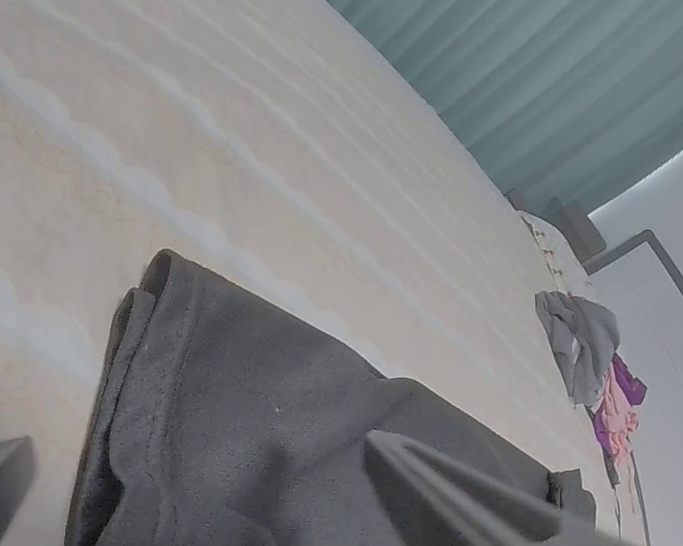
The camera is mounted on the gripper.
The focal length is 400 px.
Of the spot at (x=439, y=123) and the spot at (x=461, y=320), the shallower in depth is the spot at (x=461, y=320).
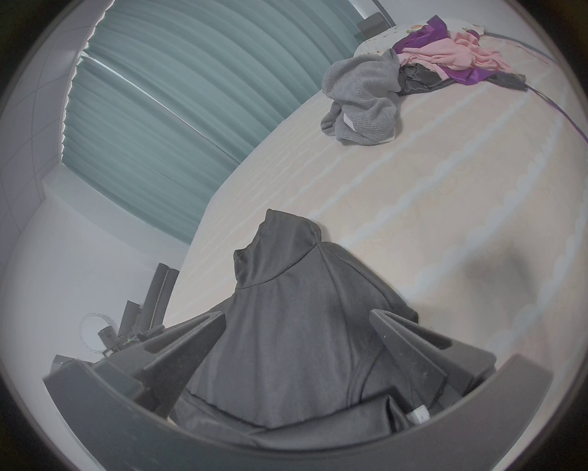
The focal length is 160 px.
Of the spot at (x=362, y=246) and the spot at (x=276, y=241), the shallower in depth is the spot at (x=362, y=246).
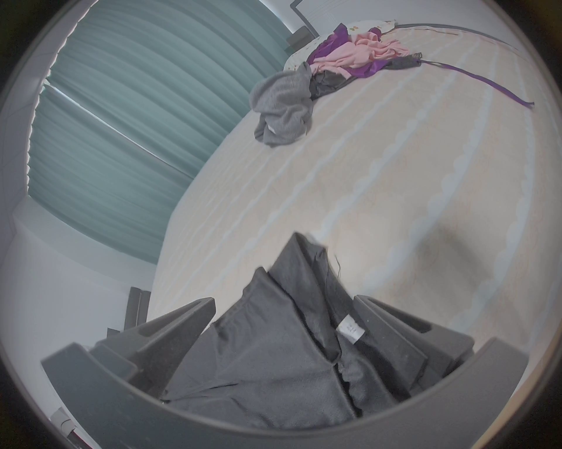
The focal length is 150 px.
Of the spot at (x=224, y=299) and the spot at (x=203, y=271), the shallower in depth is the spot at (x=224, y=299).
